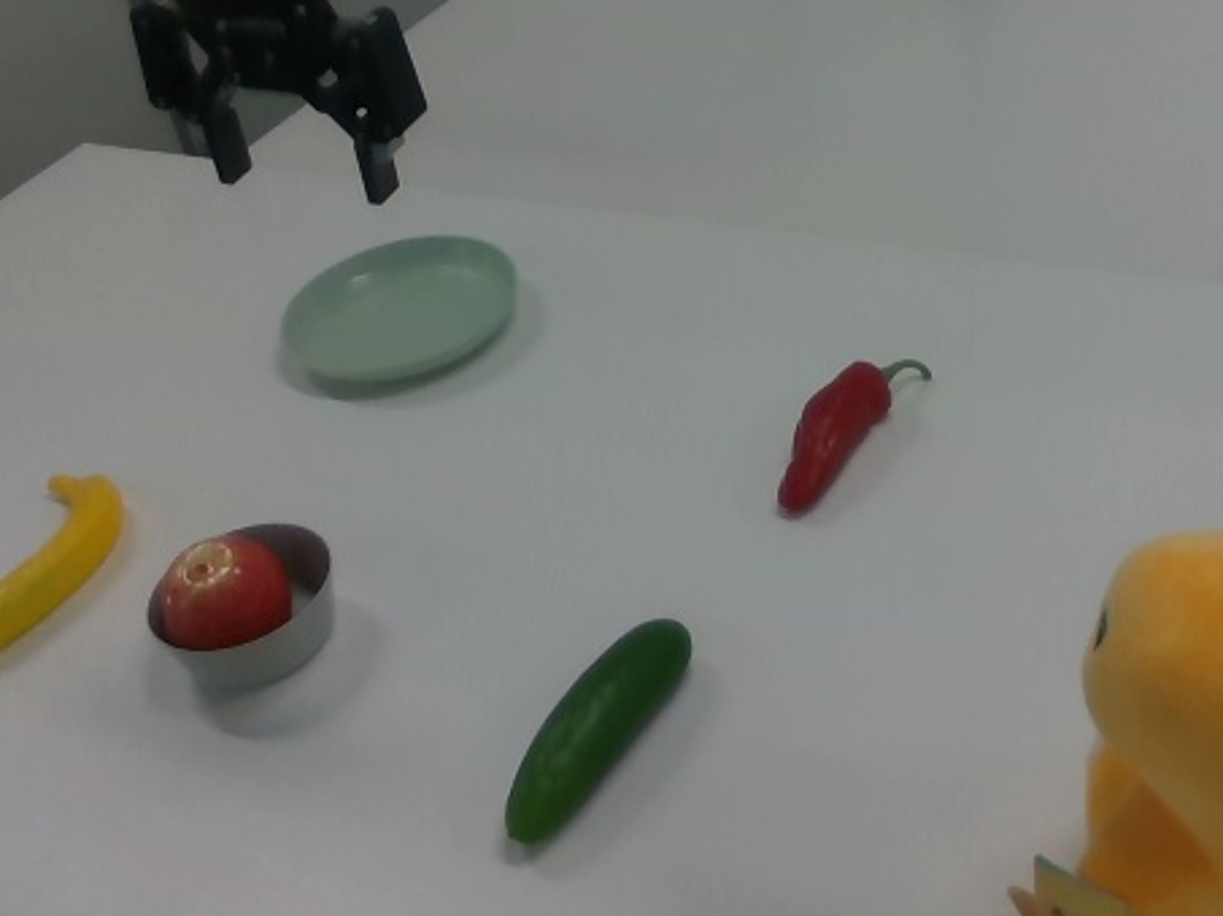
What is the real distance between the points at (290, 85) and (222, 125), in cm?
7.5
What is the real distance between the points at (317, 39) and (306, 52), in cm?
1.1
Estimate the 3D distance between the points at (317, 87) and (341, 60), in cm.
2.8
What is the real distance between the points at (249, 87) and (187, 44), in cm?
5.3
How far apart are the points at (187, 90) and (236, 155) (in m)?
0.043
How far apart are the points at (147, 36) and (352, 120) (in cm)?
11.8
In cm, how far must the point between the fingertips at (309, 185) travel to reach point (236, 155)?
4.5
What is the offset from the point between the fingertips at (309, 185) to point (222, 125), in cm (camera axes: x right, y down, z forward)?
-4.4, -3.1, -0.8
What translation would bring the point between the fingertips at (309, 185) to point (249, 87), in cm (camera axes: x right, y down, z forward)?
-1.9, -4.7, -4.2
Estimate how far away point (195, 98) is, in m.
0.854
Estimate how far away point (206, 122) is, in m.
0.862
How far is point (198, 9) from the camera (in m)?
0.783
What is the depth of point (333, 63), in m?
0.840
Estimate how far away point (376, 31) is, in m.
0.800
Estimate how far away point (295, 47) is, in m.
0.811
